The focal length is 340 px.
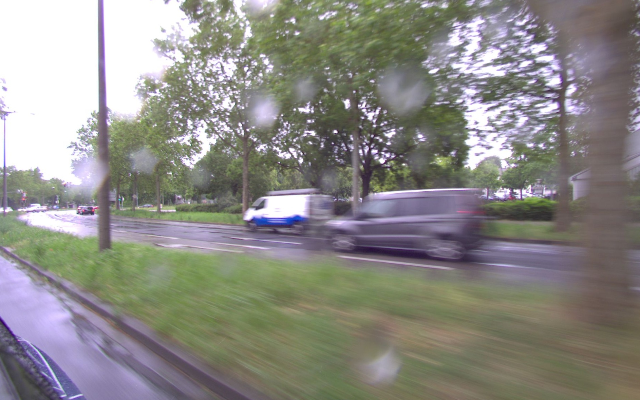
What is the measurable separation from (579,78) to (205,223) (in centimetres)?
2775

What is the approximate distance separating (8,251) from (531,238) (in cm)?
1506

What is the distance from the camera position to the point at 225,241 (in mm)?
13937

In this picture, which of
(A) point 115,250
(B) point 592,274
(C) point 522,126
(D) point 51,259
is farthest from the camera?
(C) point 522,126

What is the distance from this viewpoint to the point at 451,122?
20.2m

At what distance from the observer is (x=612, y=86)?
2.81 metres

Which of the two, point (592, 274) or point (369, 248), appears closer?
point (592, 274)

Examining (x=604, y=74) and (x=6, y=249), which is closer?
(x=604, y=74)

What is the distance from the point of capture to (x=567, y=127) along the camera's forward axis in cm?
1400

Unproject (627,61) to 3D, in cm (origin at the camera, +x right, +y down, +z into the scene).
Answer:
(245, -107, 272)

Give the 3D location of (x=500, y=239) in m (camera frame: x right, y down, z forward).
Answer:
(4.11, 0.87, 7.74)

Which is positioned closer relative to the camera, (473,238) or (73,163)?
(473,238)

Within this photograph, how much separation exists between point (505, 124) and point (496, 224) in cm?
1580

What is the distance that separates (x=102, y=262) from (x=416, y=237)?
809 centimetres

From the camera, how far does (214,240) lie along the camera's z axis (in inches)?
573

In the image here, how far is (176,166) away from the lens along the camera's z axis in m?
40.5

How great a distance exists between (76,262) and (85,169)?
5958cm

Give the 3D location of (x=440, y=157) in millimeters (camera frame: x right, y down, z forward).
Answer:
(11031, -3793, 31022)

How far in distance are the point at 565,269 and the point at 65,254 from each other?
11.7m

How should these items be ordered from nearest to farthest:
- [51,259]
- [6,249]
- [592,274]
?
[592,274]
[51,259]
[6,249]

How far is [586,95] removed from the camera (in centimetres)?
305

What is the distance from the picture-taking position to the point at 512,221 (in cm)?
751

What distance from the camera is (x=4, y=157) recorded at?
3453 cm
